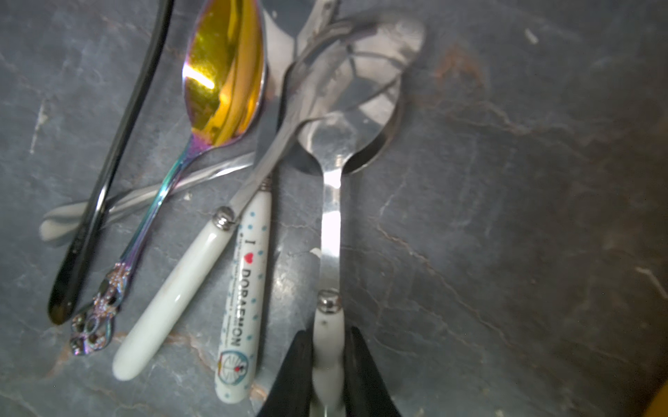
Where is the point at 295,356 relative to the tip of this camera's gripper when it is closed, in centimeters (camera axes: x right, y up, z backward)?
(-1.1, 0.5, 1.8)

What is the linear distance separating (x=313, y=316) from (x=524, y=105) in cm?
11.0

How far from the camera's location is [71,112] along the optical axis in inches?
4.21

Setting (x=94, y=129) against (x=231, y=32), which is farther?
(x=94, y=129)

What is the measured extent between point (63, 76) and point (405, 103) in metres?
0.152

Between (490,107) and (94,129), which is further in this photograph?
(94,129)

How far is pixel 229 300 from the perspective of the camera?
94 mm

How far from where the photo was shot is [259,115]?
9.3cm

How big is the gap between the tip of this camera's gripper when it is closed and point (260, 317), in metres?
0.029

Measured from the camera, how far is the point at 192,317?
10.5cm

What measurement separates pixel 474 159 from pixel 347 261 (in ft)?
0.197

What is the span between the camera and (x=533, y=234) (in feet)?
0.282

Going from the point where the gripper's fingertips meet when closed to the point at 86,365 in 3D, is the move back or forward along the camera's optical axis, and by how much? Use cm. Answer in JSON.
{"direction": "forward", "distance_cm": 1.9}

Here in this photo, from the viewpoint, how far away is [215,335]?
10.4 cm

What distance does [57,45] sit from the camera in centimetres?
10.6

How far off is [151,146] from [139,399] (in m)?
0.112

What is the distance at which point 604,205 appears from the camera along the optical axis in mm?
83

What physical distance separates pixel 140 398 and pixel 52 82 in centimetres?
14.4

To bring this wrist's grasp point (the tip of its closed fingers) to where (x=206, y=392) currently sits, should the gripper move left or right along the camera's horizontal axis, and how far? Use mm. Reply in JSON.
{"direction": "left", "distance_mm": 56}

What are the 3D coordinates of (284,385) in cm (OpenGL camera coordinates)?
(-1.2, -4.7, -6.5)

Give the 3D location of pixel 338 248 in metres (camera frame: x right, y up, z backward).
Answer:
(0.004, -0.015, -0.089)

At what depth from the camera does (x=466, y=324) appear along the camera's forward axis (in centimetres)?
9.1

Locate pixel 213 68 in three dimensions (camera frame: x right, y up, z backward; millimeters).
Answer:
(-39, 45, -80)

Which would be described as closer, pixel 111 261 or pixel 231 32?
pixel 231 32
